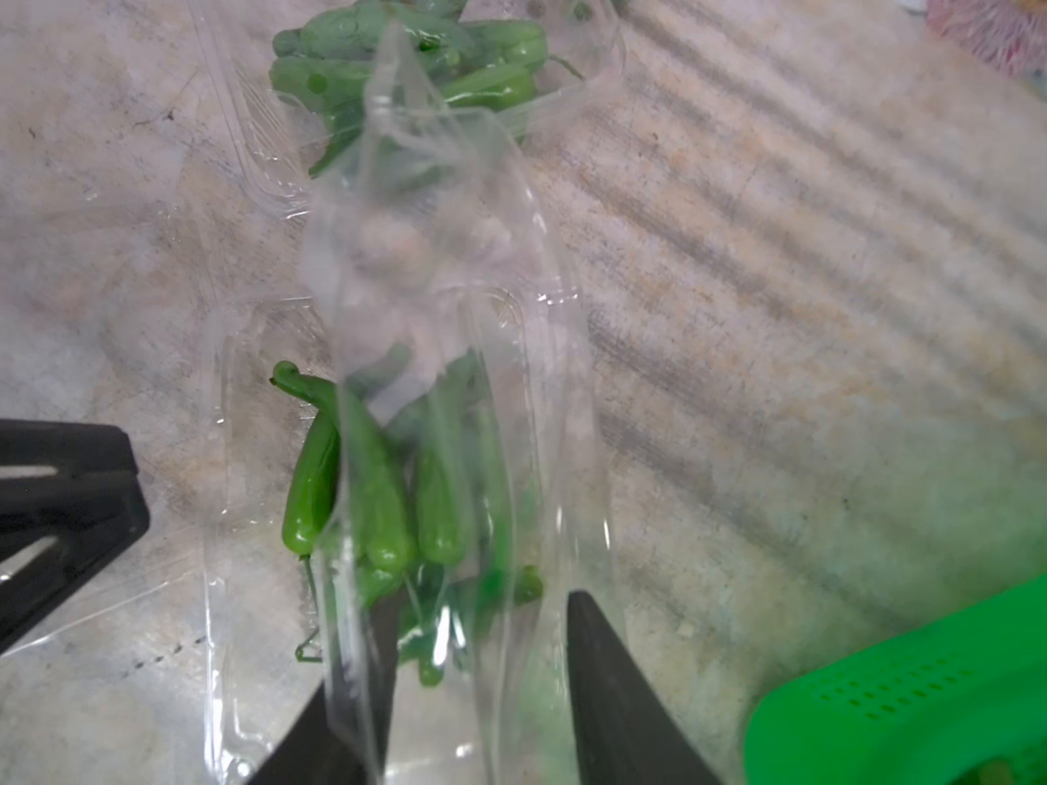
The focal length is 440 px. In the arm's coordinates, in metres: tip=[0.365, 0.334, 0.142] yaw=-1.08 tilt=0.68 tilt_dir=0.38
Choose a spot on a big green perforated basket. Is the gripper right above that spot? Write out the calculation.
Big green perforated basket: at (1004, 682)
Where the gripper would land: (460, 542)
Error right in the picture ≈ 0.204 m
Error up in the picture ≈ -0.040 m
Picture right, in the arm's axes = (cos(yaw), sin(yaw)) = (cos(-1.08), sin(-1.08)) = (0.471, -0.882)
Picture up, in the arm's axes = (-sin(yaw), cos(yaw)) = (0.882, 0.471)
Move = error right * picture right + error up * picture up = 0.204 * (0.471, -0.882) + (-0.040) * (0.882, 0.471) = (0.061, -0.199) m
Goal = tip + move = (0.365, 0.334) + (0.061, -0.199) = (0.426, 0.135) m
Length of the move = sqrt(0.061^2 + (-0.199)^2) = 0.208 m
Lined up (within 0.02 m)? 0.208 >= 0.02, so no
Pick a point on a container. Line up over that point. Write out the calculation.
Container: at (281, 135)
Where the gripper would land: (460, 542)
Error right in the picture ≈ -0.104 m
Error up in the picture ≈ 0.203 m
Picture right, in the arm's axes = (cos(yaw), sin(yaw)) = (cos(-1.08), sin(-1.08)) = (0.471, -0.882)
Picture up, in the arm's axes = (-sin(yaw), cos(yaw)) = (0.882, 0.471)
Move = error right * picture right + error up * picture up = -0.104 * (0.471, -0.882) + 0.203 * (0.882, 0.471) = (0.130, 0.187) m
Goal = tip + move = (0.365, 0.334) + (0.130, 0.187) = (0.495, 0.521) m
Length of the move = sqrt(0.130^2 + 0.187^2) = 0.228 m
Lined up to begin with (within 0.02 m)? 0.228 >= 0.02, so no
